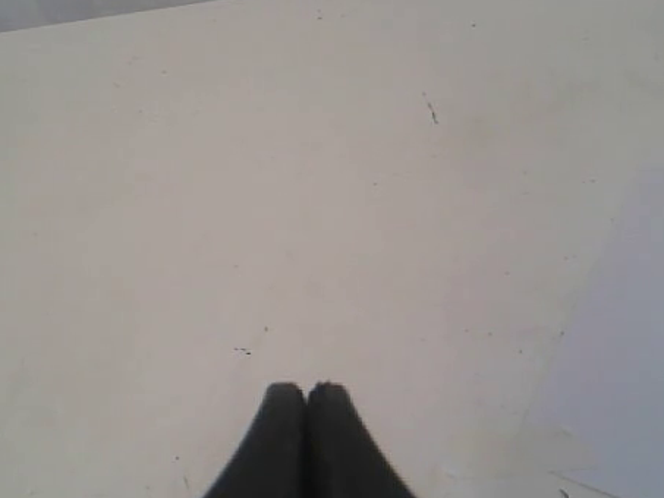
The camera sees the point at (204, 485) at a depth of 28.4 centimetres.
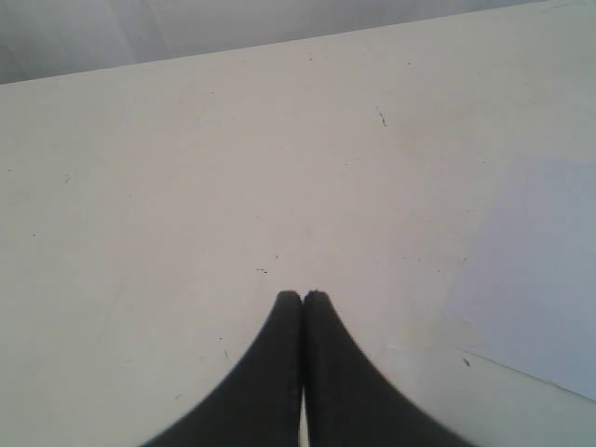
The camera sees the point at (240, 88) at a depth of 58.7 centimetres.
